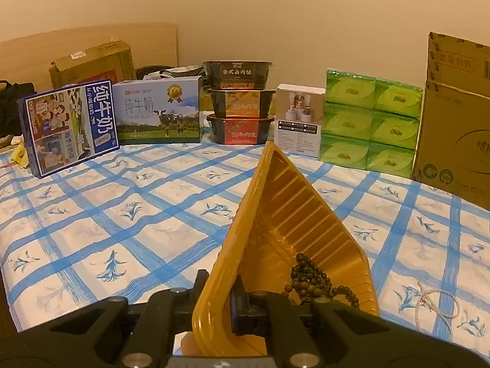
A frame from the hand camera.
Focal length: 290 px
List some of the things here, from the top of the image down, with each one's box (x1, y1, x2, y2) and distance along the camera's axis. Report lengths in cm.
1. large brown cardboard box: [49, 41, 135, 89]; 123.7 cm
2. blue milk carton box: [112, 76, 202, 144]; 82.2 cm
3. blue milk carton box: [18, 80, 119, 178]; 66.6 cm
4. green tissue pack: [322, 103, 374, 140]; 66.2 cm
5. green tissue pack: [370, 111, 420, 149]; 62.2 cm
6. green tissue pack: [320, 134, 369, 169]; 69.4 cm
7. green tissue pack: [366, 142, 415, 178]; 65.1 cm
8. white cord: [415, 281, 460, 342]; 30.3 cm

